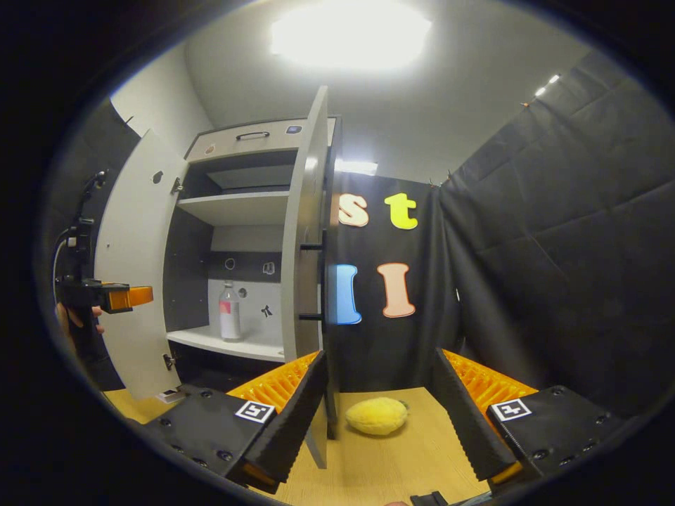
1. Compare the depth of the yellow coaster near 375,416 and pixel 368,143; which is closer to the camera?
the yellow coaster near 375,416
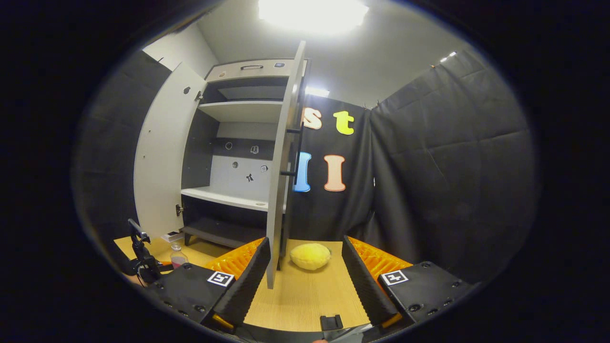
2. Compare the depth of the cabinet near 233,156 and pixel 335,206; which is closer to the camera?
the cabinet near 233,156
